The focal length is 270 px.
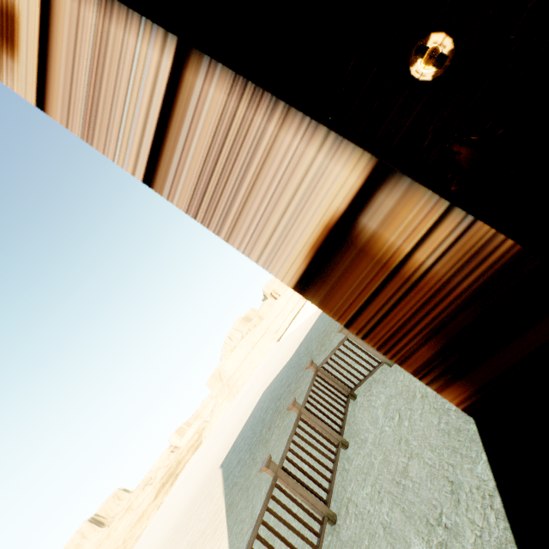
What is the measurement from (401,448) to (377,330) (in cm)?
341

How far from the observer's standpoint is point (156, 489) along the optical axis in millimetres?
75750

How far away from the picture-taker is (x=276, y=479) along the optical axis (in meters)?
3.25

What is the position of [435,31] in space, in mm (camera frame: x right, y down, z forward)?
(1740, -2630, 2969)

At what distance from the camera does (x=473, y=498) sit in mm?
1962

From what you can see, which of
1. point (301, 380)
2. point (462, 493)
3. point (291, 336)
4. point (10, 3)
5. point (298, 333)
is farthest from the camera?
point (291, 336)

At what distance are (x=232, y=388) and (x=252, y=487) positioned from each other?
7679cm

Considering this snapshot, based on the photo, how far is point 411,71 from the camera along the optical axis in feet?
10.1

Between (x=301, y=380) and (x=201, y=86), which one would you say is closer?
(x=201, y=86)

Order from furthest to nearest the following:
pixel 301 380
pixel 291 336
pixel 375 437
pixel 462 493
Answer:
pixel 291 336, pixel 301 380, pixel 375 437, pixel 462 493

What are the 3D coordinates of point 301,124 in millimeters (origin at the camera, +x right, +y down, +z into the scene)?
(32, -177, 325)

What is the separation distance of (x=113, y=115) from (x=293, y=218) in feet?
1.06

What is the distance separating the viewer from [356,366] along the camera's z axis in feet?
19.6

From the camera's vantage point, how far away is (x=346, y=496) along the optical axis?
10.9 feet

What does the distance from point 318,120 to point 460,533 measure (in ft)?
13.9

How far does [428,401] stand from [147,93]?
3.70m

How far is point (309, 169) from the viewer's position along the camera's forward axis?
13.3 inches

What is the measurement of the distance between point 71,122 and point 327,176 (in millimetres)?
437

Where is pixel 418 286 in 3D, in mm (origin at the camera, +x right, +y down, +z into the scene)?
(175, 15, 334)

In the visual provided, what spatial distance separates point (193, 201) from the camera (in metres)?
0.41

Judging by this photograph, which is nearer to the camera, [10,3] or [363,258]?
[363,258]

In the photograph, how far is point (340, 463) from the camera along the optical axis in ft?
12.9

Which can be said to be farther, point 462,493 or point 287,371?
point 287,371
